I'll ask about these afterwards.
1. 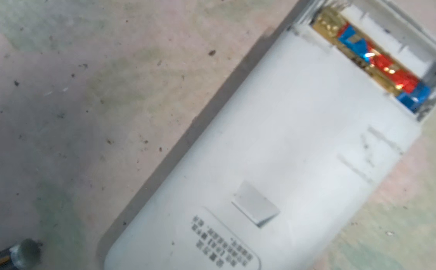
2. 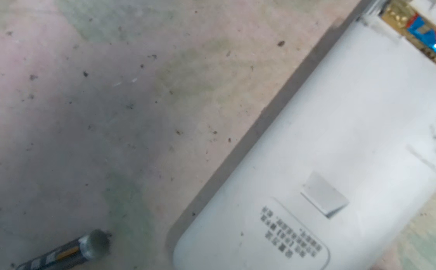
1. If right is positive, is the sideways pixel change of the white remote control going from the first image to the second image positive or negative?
Positive
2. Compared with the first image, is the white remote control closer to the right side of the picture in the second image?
Yes
